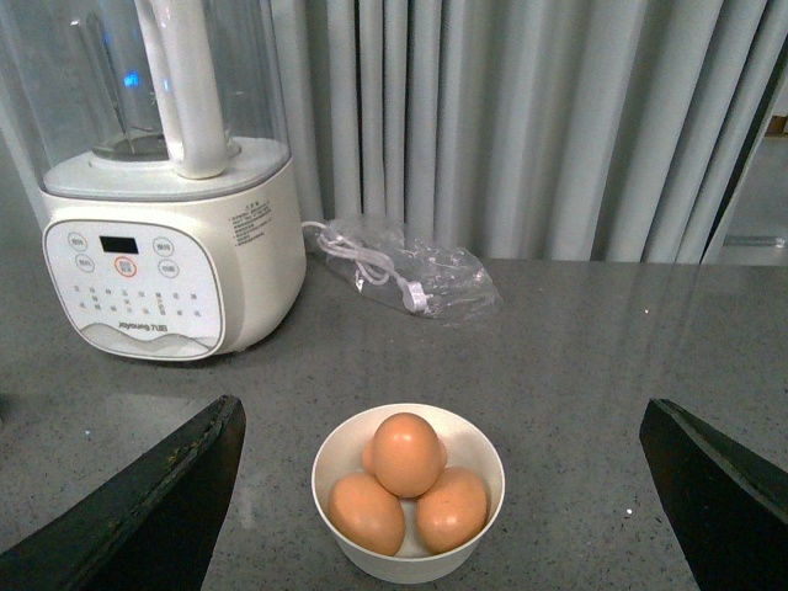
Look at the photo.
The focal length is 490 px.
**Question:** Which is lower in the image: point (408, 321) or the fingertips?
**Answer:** the fingertips

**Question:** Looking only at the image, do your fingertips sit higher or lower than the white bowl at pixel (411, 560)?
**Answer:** higher

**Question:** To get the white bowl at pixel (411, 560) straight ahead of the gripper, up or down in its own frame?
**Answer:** down

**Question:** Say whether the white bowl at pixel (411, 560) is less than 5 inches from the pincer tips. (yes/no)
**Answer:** no

